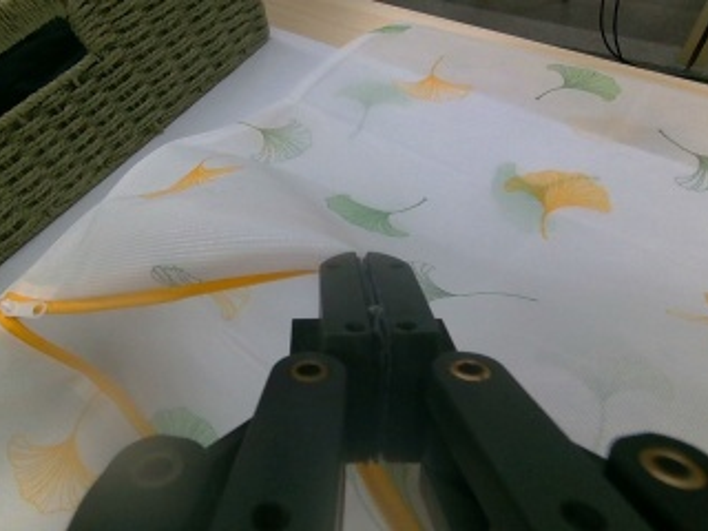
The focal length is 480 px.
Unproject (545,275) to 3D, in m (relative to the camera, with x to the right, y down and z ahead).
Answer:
(0.098, 0.005, 0.256)

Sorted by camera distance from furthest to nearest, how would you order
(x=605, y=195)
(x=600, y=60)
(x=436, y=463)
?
(x=600, y=60) > (x=605, y=195) > (x=436, y=463)

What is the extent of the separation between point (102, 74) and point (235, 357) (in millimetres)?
215

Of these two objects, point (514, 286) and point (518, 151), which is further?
point (518, 151)

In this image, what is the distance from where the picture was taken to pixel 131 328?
0.246 meters

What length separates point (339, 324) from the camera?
0.085m

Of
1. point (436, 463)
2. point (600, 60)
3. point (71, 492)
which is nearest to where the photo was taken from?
point (436, 463)

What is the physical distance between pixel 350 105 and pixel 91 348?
0.236m

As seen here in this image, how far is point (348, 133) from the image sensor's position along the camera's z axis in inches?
13.11

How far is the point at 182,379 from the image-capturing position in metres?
0.242

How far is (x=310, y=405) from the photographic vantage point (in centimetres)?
6.5

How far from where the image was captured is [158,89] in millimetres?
343

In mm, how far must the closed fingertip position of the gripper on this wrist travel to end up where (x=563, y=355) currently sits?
157

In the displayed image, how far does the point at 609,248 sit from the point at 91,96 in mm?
329

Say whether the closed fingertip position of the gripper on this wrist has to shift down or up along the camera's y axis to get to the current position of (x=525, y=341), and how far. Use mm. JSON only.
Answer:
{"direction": "down", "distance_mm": 30}

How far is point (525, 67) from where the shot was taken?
13.89 inches

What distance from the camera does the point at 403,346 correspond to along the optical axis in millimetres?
82

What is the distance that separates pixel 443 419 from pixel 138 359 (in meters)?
0.218

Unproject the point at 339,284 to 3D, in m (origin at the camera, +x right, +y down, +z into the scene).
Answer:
(-0.003, 0.004, 0.102)

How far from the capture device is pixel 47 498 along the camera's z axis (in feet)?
0.716

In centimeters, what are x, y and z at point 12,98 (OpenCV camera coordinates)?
(-23.7, -11.6, 31.5)

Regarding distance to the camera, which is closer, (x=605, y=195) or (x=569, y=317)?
(x=569, y=317)

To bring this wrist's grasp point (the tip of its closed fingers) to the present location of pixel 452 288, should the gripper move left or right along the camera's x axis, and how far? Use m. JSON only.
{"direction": "right", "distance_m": 0.050}

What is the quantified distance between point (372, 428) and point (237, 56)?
1.235 ft

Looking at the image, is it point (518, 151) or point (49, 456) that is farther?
point (518, 151)

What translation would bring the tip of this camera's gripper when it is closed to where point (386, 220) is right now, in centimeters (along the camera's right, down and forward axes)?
(1.8, -3.3, 17.5)

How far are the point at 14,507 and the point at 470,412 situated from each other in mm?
254
